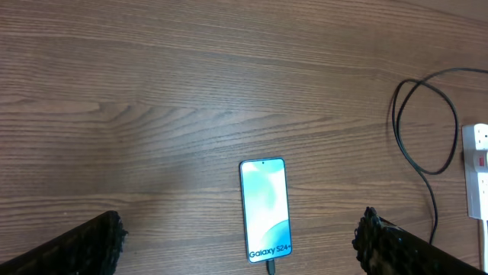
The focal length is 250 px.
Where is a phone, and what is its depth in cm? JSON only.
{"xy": [263, 174], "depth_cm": 39.6}
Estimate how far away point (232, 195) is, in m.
0.387
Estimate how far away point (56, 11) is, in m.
0.327
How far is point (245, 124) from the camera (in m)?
0.400
